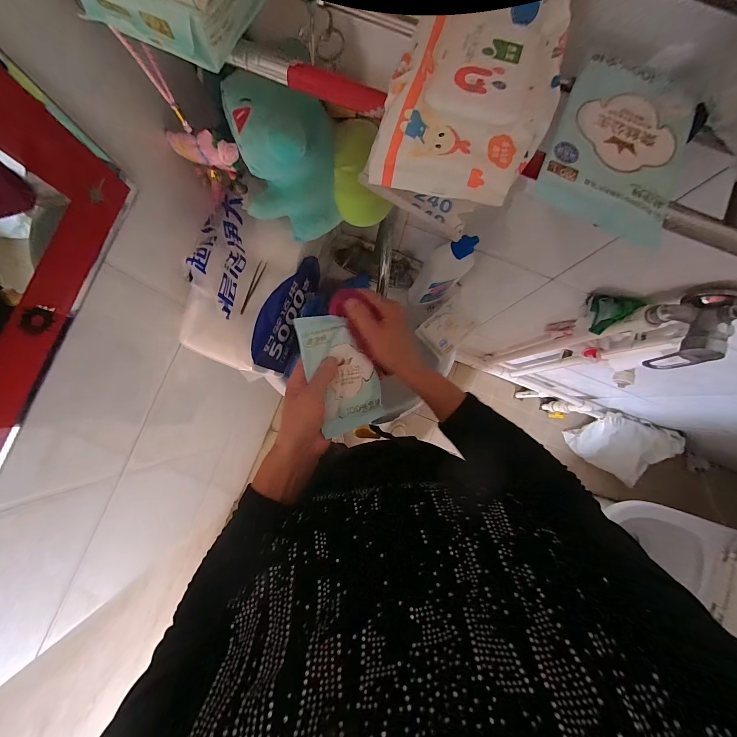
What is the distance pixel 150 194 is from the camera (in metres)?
0.392

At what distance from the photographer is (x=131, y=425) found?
0.515m

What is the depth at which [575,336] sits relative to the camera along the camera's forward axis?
65.5 cm

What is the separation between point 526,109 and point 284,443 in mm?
367

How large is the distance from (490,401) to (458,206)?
4.538ft

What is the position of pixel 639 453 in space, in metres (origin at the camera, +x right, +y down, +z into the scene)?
(1.114, 0.349, 1.317)

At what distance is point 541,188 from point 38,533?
666 millimetres

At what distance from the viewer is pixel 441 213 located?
0.861ft

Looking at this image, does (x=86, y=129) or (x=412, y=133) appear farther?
(x=86, y=129)

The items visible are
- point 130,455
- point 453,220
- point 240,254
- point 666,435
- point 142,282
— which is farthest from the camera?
point 666,435

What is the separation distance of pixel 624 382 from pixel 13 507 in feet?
3.667

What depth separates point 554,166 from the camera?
0.230 meters

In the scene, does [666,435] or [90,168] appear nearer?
[90,168]

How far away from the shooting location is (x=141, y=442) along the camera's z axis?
1.817 feet

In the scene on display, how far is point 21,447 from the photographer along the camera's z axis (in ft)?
1.128

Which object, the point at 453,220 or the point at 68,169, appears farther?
the point at 68,169

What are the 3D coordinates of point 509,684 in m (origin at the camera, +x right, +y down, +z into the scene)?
(0.074, 0.165, 0.167)

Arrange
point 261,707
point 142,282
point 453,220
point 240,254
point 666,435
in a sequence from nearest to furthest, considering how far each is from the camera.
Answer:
point 261,707 < point 453,220 < point 142,282 < point 240,254 < point 666,435

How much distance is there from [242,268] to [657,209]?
472mm

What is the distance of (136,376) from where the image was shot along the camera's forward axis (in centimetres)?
48.4

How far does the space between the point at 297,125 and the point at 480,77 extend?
0.203 metres

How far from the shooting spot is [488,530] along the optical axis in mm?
244

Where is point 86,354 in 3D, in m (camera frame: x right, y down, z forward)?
(-0.340, -0.017, 0.385)
